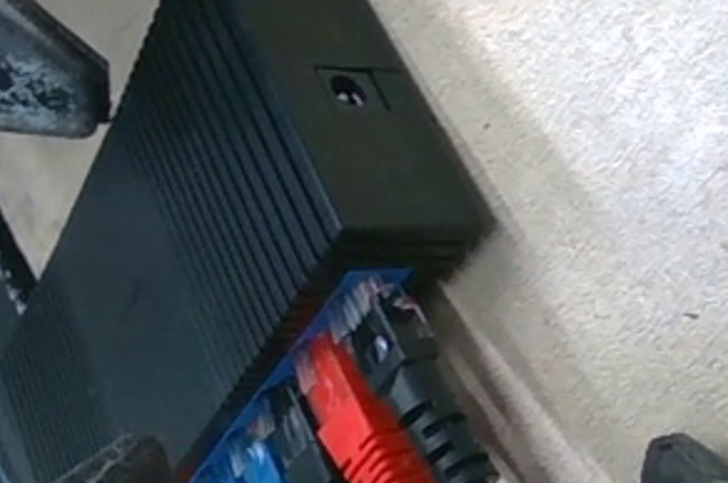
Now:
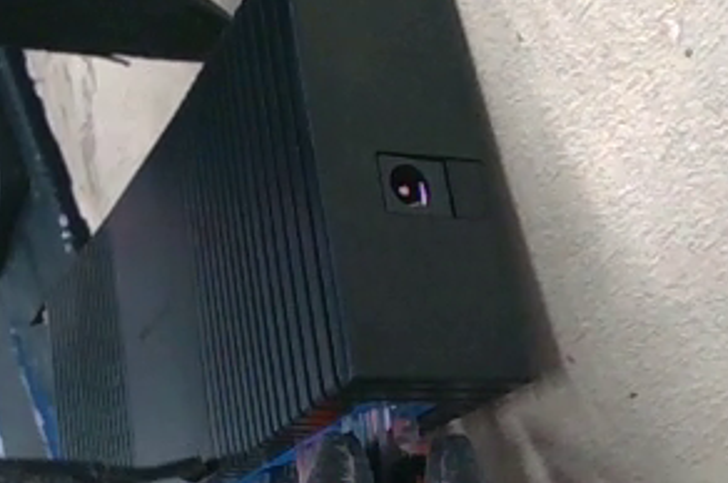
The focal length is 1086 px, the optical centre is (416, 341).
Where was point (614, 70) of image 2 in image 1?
out of view
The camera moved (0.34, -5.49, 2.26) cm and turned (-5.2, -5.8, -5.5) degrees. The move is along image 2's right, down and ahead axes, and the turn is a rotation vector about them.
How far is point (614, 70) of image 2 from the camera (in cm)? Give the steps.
Match in image 1: out of view, so can't triangulate
Depth by eye ≈ 14.0 cm
